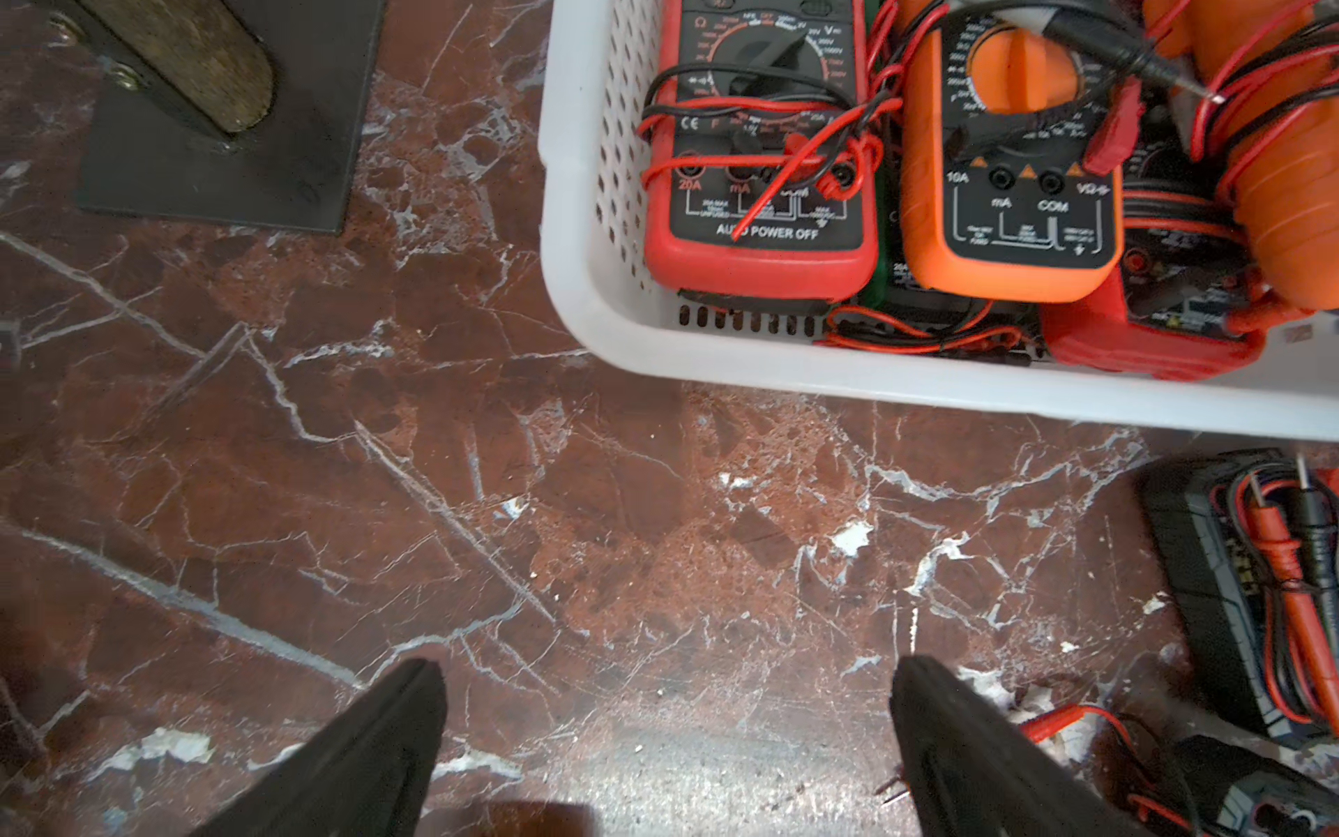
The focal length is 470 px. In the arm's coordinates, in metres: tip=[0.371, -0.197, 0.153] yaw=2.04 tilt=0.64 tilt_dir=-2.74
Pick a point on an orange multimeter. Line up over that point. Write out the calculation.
Orange multimeter: at (1011, 222)
Spot straight below the gripper: (652, 575)
Error right in the image ~ 0.135 m
Error up in the image ~ 0.131 m
Image right, in the arm's axes = (cos(yaw), sin(yaw)) = (cos(2.04), sin(2.04)) = (-0.452, 0.892)
Image up, in the arm's axes = (-sin(yaw), cos(yaw)) = (-0.892, -0.452)
Move = error right * image right + error up * image up = 0.135 * (-0.452, 0.892) + 0.131 * (-0.892, -0.452) = (-0.178, 0.061) m
New position = tip + move = (0.371, -0.197) + (-0.178, 0.061) = (0.193, -0.136) m
Length of the move = sqrt((-0.178)**2 + 0.061**2) = 0.188 m
Lined up to begin with (within 0.02 m)? 0.188 >= 0.02, so no
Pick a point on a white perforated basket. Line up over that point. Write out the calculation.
White perforated basket: at (634, 323)
Spot straight below the gripper: (652, 575)
Error right in the image ~ -0.007 m
Error up in the image ~ 0.084 m
Image right, in the arm's axes = (cos(yaw), sin(yaw)) = (cos(2.04), sin(2.04)) = (-0.452, 0.892)
Image up, in the arm's axes = (-sin(yaw), cos(yaw)) = (-0.892, -0.452)
Move = error right * image right + error up * image up = -0.007 * (-0.452, 0.892) + 0.084 * (-0.892, -0.452) = (-0.072, -0.044) m
New position = tip + move = (0.371, -0.197) + (-0.072, -0.044) = (0.299, -0.241) m
Length of the move = sqrt((-0.072)**2 + (-0.044)**2) = 0.084 m
Lined up to begin with (within 0.02 m)? 0.084 >= 0.02, so no
